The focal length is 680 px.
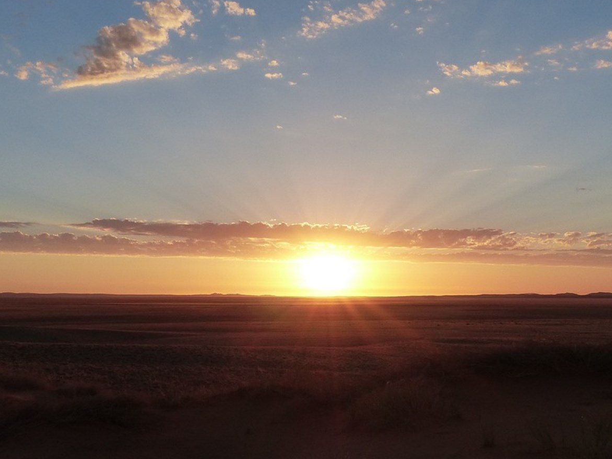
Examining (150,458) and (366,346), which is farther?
(366,346)

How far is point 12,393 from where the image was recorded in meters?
19.0

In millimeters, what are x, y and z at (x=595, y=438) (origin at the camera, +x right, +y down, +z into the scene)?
(3643, 2633, 8303)

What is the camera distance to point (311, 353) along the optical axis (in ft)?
101

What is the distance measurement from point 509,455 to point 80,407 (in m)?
9.21

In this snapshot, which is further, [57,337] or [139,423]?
[57,337]

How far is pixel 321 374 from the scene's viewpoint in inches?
699

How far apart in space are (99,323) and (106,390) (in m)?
43.9

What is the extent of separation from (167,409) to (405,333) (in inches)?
1222

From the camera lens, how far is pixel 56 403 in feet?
49.3

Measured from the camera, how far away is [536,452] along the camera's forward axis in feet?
30.7

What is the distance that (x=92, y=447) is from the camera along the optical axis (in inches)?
512

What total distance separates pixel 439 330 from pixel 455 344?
14.1m

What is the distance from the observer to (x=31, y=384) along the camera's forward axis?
20323 millimetres

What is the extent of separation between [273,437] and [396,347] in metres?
19.6

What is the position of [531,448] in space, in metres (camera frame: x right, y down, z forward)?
(3.27, 3.19, 9.57)

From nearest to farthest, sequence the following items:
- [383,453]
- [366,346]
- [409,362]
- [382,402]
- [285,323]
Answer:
[383,453]
[382,402]
[409,362]
[366,346]
[285,323]

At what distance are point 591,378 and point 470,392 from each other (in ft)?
8.82

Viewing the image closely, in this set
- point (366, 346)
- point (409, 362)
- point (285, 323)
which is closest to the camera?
point (409, 362)

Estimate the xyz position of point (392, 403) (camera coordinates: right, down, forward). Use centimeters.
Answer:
(170, 342, 1303)

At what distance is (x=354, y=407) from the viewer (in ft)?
45.2

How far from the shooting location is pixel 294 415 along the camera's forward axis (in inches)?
568

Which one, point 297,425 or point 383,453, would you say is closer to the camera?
point 383,453
